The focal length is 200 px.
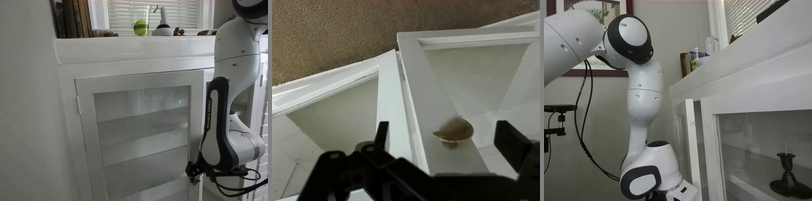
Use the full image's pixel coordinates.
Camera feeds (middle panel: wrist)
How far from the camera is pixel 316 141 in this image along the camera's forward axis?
0.843 meters

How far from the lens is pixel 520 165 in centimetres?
13.0

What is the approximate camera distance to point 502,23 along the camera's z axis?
2.346ft

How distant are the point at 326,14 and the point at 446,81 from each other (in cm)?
44.6

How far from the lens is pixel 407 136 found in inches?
11.08

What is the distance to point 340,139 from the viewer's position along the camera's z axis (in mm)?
842

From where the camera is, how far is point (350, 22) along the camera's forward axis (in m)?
0.667

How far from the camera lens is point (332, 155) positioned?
10.6 centimetres

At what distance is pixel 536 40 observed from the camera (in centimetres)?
63.8

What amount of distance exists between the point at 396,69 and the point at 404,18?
0.880 ft

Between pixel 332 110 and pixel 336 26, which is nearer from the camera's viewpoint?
pixel 336 26

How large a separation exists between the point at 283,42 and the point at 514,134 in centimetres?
75.4

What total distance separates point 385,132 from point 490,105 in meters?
0.736

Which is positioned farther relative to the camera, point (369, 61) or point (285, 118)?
point (285, 118)

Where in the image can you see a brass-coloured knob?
[465, 134]

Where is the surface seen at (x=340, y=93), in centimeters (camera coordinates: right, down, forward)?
(-22.8, -2.4, 71.2)

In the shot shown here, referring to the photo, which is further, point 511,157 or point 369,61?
point 369,61

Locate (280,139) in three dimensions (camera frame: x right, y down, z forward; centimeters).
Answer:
(-45.7, 14.2, 74.2)
